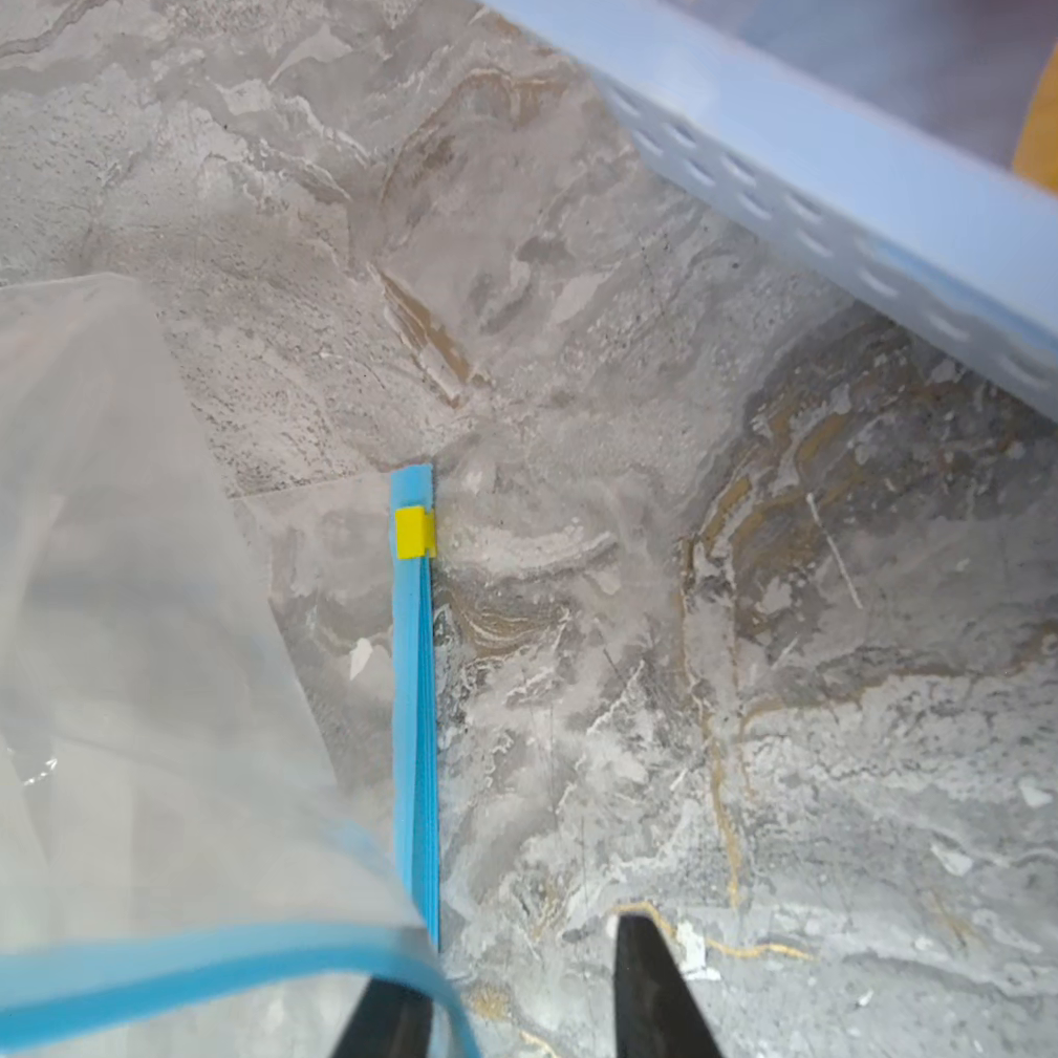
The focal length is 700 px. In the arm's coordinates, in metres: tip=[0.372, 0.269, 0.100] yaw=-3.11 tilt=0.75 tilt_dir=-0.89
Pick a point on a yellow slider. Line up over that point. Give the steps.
Yellow slider: at (414, 531)
Where the gripper would land: (690, 829)
Offset right in the image ~ -0.079 m
Offset up in the image ~ 0.072 m
Image right, in the arm's axes = (cos(yaw), sin(yaw)) = (cos(-3.11), sin(-3.11)) = (-1.000, -0.032)
Image up, in the arm's axes = (-sin(yaw), cos(yaw)) = (0.032, -1.000)
Move = offset right * image right + offset up * image up = -0.079 * (-1.000, -0.032) + 0.072 * (0.032, -1.000) = (0.081, -0.069) m
Goal = tip + move = (0.372, 0.269) + (0.081, -0.069) = (0.453, 0.200) m
Length of the move = sqrt(0.081**2 + (-0.069)**2) = 0.106 m
Lined up before moving (within 0.02 m)? 0.106 >= 0.02, so no
